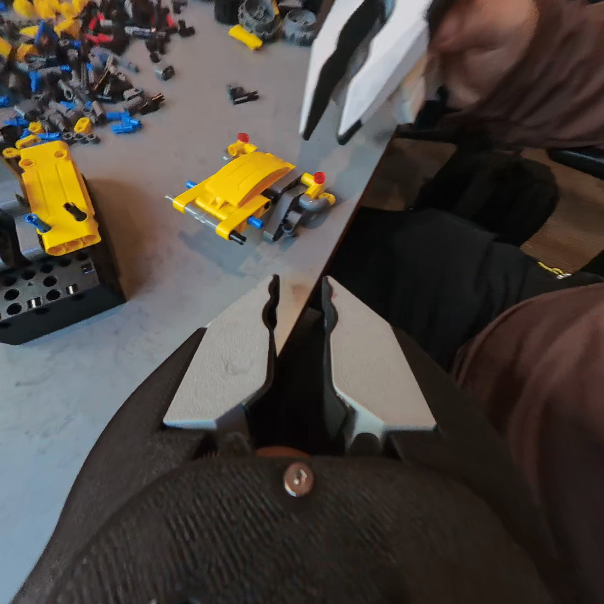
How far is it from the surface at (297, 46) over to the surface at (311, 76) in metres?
0.160

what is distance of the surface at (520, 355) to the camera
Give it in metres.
0.197

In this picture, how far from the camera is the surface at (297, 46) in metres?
0.261

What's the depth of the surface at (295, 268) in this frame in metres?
0.167

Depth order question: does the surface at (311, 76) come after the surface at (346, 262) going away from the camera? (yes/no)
no

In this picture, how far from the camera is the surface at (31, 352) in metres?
0.134

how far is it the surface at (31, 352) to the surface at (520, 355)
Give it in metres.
0.320

